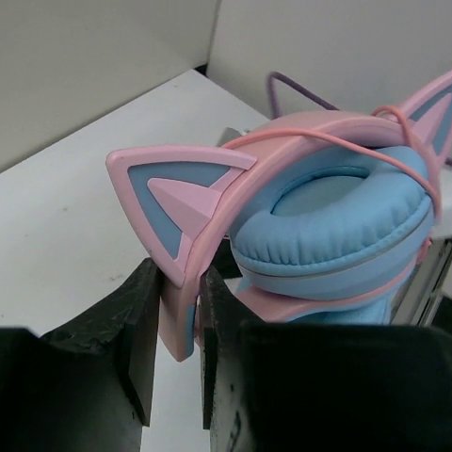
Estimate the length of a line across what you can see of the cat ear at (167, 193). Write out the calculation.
Physical size ≈ 3.9 cm
Endpoints: (107, 157), (210, 219)
Size in the image = √((210 - 107)² + (219 - 157)²) = 120 px
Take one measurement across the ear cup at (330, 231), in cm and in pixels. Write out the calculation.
Physical size ≈ 6.8 cm
Endpoints: (265, 289), (399, 171)
Size in the image = √((399 - 265)² + (289 - 171)²) = 179 px
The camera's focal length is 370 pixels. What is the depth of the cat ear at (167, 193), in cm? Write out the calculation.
Distance from the camera = focal length · physical size / size in the image = 370 · 3.9 / 120 = 12.0 cm
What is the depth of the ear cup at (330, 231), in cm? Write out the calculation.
Distance from the camera = focal length · physical size / size in the image = 370 · 6.8 / 179 = 14.1 cm
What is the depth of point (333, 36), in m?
0.743
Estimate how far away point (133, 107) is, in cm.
86.2
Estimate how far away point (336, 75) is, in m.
0.786
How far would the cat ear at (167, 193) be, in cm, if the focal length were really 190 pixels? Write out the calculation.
Distance from the camera = focal length · physical size / size in the image = 190 · 3.9 / 120 = 6.2 cm
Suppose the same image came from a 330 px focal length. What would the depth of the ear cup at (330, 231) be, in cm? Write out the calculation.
Distance from the camera = focal length · physical size / size in the image = 330 · 6.8 / 179 = 12.5 cm
